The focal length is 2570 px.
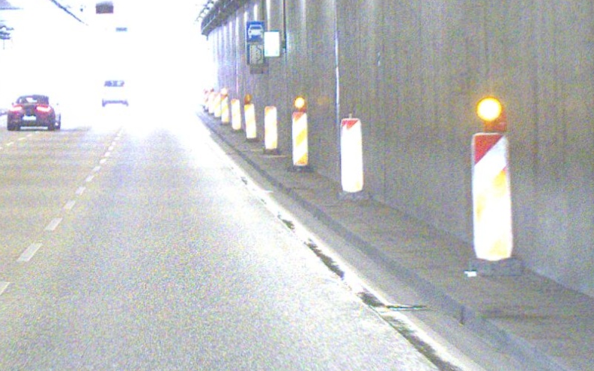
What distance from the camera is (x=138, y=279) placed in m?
22.3

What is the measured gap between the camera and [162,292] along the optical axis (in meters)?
21.2

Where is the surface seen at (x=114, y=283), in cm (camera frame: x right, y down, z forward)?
(-157, 84, 2204)

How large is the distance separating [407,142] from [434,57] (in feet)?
14.1

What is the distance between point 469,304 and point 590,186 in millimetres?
1332

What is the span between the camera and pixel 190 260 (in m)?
25.2

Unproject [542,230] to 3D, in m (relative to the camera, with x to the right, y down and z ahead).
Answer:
(2.06, 0.38, 21.73)

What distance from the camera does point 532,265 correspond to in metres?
21.1

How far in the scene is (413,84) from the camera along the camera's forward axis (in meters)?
34.0

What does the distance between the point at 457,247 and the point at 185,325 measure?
23.9 feet

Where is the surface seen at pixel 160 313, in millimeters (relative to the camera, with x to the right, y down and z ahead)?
(-1006, 941, 19001)

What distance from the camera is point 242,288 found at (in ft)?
70.7

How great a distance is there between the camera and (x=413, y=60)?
3366 cm

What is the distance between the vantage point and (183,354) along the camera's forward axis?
15644 millimetres

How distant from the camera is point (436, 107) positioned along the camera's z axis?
101 ft
